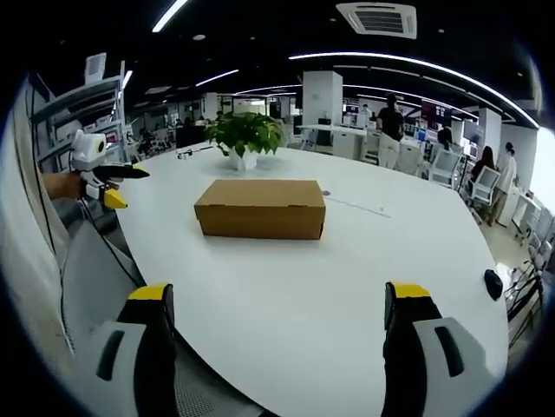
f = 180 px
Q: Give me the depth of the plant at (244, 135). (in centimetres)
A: About 77.4 centimetres.
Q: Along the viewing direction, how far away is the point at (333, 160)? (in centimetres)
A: About 105.6 centimetres.
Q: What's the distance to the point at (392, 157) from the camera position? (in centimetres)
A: About 233.4 centimetres.
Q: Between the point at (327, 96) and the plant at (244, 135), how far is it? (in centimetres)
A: About 524.7 centimetres.
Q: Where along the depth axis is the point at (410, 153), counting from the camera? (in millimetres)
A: About 2255 millimetres.
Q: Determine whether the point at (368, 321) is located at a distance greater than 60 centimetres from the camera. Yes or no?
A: No.
